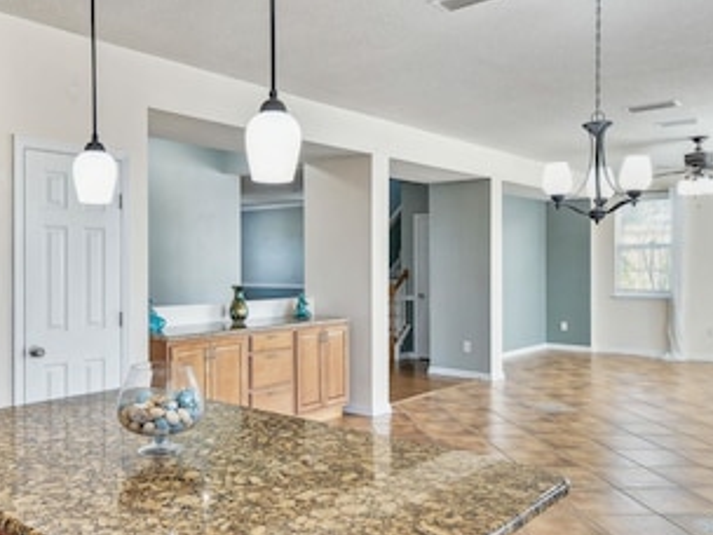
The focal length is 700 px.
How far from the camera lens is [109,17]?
340 cm

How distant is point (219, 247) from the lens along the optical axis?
731cm

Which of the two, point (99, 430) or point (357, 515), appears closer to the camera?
point (357, 515)

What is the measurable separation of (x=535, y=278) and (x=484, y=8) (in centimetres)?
754

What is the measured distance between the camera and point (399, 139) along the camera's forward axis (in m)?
6.37

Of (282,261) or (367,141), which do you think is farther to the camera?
(282,261)

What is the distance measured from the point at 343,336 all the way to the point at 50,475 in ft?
14.6

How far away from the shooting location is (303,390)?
554 cm

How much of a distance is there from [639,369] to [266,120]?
8.32 meters

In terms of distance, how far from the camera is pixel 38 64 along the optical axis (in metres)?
3.47

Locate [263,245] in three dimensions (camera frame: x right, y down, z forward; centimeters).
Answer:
(-150, -35, 1096)

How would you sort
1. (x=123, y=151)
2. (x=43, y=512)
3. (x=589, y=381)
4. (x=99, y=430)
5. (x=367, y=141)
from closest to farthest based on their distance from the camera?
(x=43, y=512) < (x=99, y=430) < (x=123, y=151) < (x=367, y=141) < (x=589, y=381)

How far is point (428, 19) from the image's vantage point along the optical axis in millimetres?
3626

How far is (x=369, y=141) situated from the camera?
593 cm

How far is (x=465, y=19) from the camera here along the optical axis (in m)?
3.64

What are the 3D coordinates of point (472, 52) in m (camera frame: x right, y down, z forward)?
(0.67, -1.27, 4.22)

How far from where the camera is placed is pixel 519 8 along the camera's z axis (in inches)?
137

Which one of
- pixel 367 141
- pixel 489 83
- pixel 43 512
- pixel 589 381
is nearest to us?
pixel 43 512

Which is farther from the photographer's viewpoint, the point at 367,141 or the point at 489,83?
the point at 367,141

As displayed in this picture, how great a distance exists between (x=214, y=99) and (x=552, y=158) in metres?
5.35

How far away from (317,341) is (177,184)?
2.39 metres

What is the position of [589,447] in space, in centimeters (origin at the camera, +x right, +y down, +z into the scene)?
(169, 132, 531)

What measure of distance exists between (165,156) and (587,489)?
4.75 metres
